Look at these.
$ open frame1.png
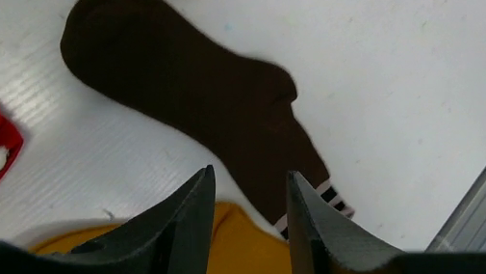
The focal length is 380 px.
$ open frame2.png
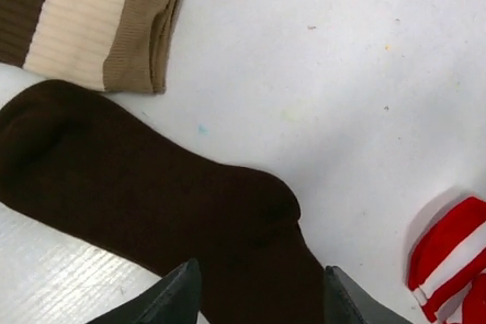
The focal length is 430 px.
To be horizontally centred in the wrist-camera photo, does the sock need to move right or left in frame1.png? right
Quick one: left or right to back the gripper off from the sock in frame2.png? right
